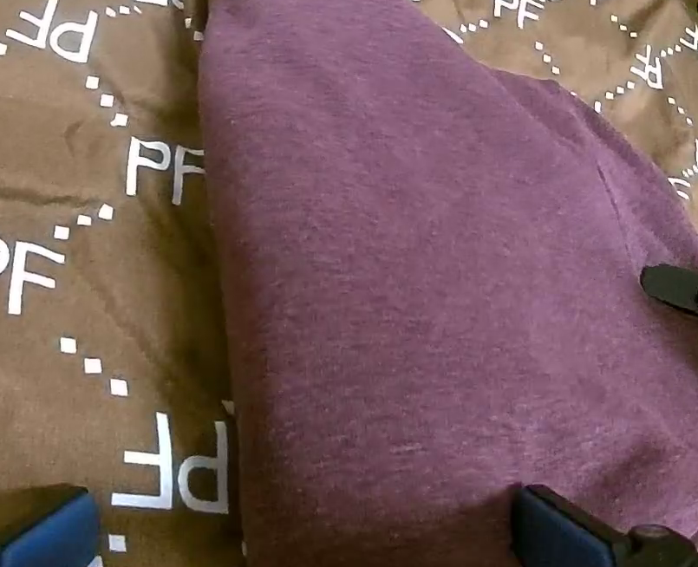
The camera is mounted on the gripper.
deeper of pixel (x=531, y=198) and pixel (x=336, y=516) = pixel (x=531, y=198)
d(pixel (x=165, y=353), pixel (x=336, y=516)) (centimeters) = 7
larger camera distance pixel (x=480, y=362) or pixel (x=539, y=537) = pixel (x=480, y=362)
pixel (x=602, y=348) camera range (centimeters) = 19
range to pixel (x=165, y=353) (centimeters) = 17
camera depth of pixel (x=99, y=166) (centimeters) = 20
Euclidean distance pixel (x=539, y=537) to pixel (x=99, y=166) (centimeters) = 17
